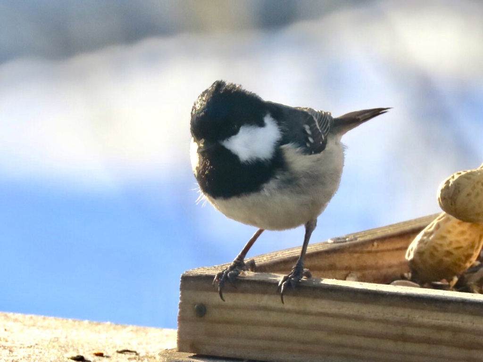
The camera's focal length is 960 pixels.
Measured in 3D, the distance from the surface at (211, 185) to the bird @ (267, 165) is 2.3 cm.
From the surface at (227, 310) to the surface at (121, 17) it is 19.6 cm.
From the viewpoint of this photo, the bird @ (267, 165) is 36.2 cm away.
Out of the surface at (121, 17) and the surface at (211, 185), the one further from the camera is the surface at (121, 17).
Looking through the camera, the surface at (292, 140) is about 37.8 cm away.
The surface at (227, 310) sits 34.4 cm from the camera.
